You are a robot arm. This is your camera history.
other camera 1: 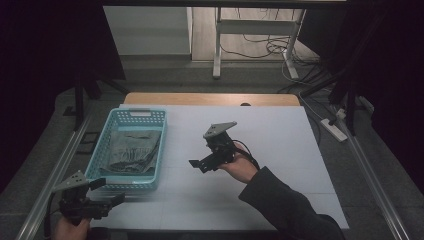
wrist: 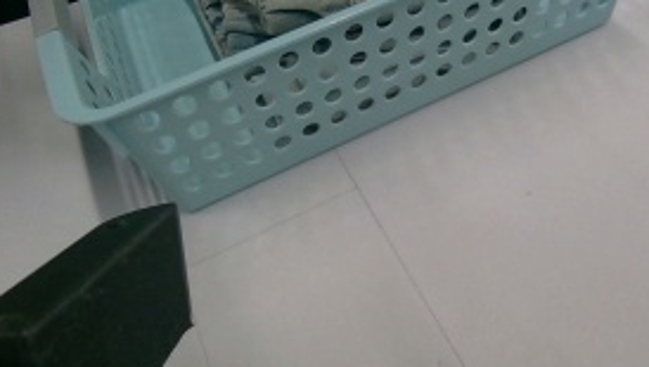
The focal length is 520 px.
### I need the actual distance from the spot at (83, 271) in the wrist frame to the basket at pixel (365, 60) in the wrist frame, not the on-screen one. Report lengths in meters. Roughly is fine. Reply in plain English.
The distance from the spot at (83, 271) in the wrist frame to the basket at pixel (365, 60) in the wrist frame is 0.18 meters.

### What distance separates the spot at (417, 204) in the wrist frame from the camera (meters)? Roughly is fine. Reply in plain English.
The spot at (417, 204) in the wrist frame lies at roughly 0.24 meters from the camera.

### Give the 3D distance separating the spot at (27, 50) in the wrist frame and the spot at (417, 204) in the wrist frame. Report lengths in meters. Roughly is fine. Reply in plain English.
A string stretched from the spot at (27, 50) in the wrist frame to the spot at (417, 204) in the wrist frame would measure 0.29 meters.

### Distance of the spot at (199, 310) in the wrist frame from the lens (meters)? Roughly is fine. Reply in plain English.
The estimated depth of the spot at (199, 310) in the wrist frame from the camera is 0.24 meters.

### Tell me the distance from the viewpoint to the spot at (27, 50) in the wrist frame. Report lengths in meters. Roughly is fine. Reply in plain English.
From where the picture was taken, the spot at (27, 50) in the wrist frame is about 0.37 meters away.

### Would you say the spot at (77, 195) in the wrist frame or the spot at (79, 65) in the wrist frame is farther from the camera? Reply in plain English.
Of the pair the spot at (77, 195) in the wrist frame and the spot at (79, 65) in the wrist frame, the one farther out is the spot at (77, 195) in the wrist frame.

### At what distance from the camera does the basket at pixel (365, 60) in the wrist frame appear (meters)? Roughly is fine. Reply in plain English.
The z-distance from the camera to the basket at pixel (365, 60) in the wrist frame is 0.23 meters.

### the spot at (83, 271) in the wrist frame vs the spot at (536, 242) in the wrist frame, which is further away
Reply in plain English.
As for the spot at (83, 271) in the wrist frame and the spot at (536, 242) in the wrist frame, the farther away is the spot at (536, 242) in the wrist frame.

